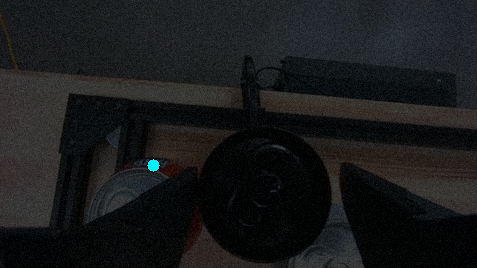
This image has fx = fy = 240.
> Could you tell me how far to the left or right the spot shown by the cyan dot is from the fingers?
The lateral move that lines the hand up with the spot shown by the cyan dot is 0.060 m left.
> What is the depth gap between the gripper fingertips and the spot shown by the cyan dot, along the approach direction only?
In the gripper's forward direction, the gap from the tips to the spot shown by the cyan dot measures 0.026 m.
